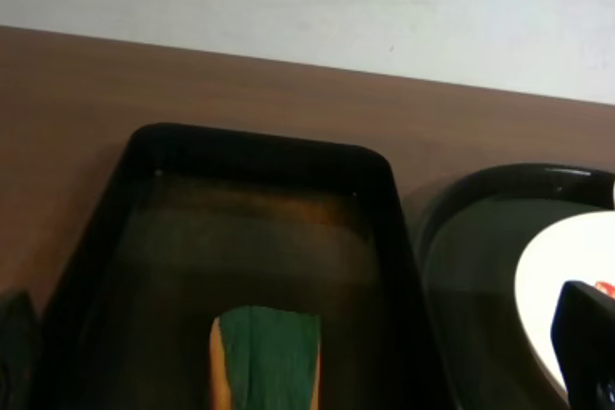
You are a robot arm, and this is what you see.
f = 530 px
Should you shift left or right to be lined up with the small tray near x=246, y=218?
left
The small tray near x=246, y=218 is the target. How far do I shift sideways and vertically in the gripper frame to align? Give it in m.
0.037 left, then 0.145 down
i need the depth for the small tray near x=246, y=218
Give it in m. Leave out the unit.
0.365
